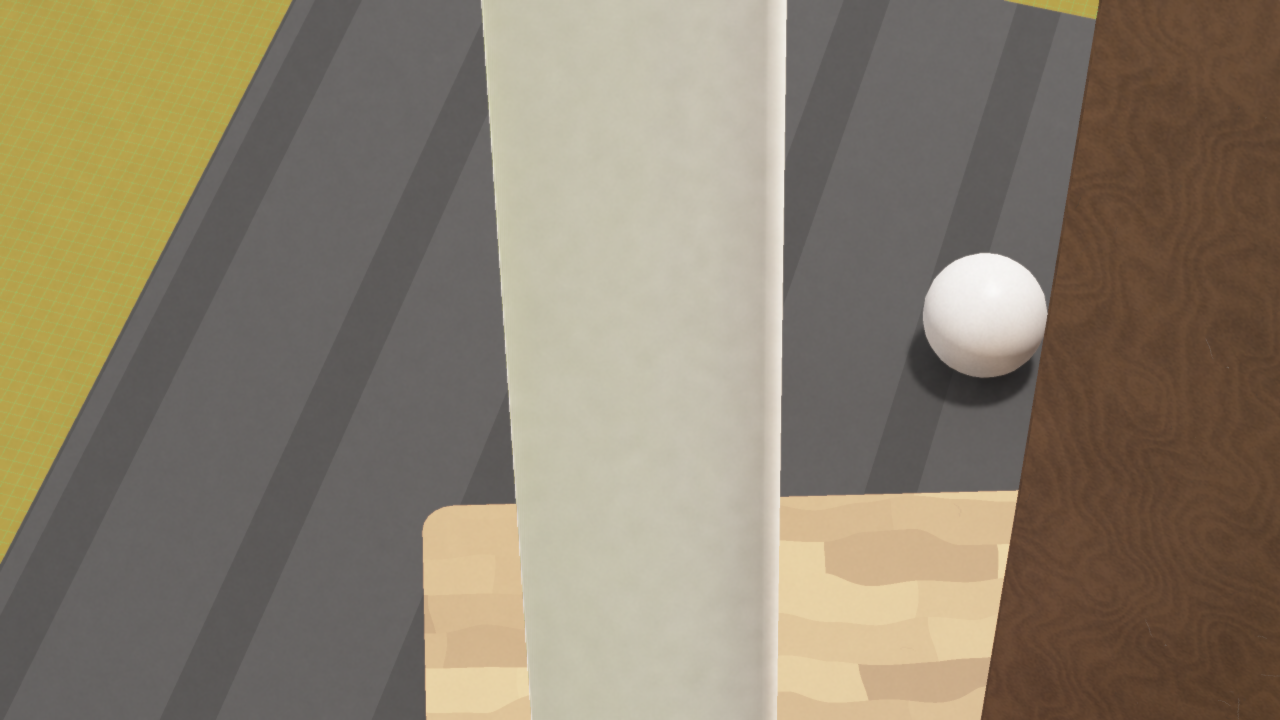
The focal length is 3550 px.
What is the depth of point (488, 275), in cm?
106.3
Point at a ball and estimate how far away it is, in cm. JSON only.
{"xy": [985, 315], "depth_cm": 101.4}
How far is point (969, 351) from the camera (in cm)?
101.9
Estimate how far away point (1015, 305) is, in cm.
101.6
